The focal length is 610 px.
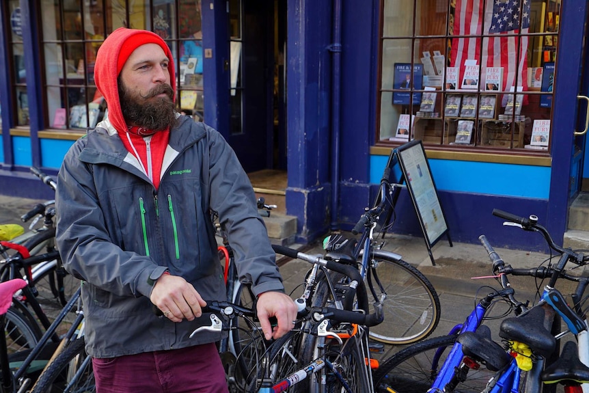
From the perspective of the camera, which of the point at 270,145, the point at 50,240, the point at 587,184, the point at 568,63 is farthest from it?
the point at 270,145

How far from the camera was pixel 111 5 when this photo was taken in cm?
807

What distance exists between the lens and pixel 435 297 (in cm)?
432

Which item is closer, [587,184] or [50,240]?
[50,240]

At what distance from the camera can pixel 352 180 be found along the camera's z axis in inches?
270

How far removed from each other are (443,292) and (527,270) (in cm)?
230

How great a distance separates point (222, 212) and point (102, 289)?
48cm

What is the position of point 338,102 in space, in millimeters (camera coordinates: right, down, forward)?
(482, -1031, 6715)

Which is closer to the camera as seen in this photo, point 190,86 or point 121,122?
point 121,122

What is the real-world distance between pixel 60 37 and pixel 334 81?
423 cm

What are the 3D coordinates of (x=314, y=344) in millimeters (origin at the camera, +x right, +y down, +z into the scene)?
(96, 702, 2922)

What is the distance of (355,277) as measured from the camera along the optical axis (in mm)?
2842

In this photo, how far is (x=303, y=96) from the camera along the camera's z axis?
251 inches

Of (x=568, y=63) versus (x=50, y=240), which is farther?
(x=568, y=63)

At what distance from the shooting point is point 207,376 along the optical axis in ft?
7.47

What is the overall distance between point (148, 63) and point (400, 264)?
2.63 meters

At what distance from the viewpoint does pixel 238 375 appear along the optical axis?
10.8ft

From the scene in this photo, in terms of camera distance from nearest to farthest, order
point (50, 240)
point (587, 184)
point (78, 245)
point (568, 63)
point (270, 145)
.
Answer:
point (78, 245) < point (50, 240) < point (568, 63) < point (587, 184) < point (270, 145)

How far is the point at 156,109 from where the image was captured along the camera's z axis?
222 cm

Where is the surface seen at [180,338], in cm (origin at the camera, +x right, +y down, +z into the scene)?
(-41, 51, 219)

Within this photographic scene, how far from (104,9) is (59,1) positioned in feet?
2.57

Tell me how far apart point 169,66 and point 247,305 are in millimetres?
2261

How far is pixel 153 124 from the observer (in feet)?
7.27
